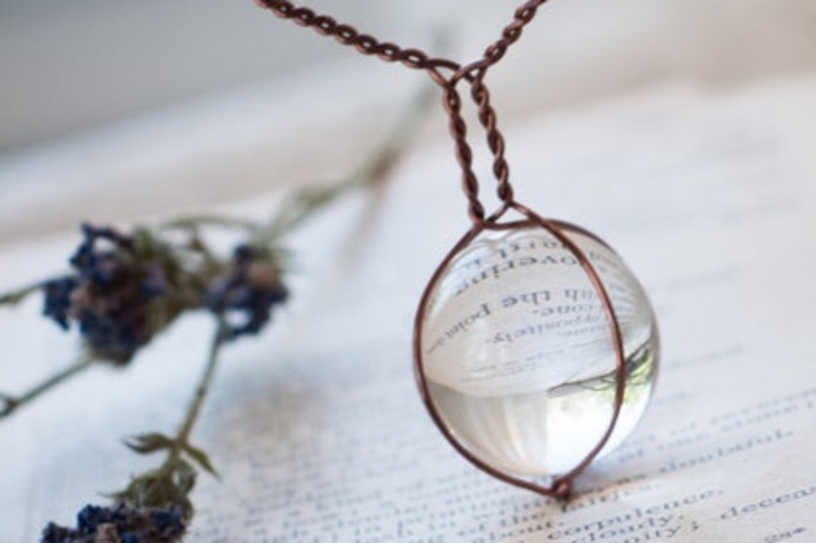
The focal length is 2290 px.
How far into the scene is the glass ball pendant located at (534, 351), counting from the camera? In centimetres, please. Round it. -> roughly 19 centimetres
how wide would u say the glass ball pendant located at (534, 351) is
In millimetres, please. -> roughly 20 millimetres
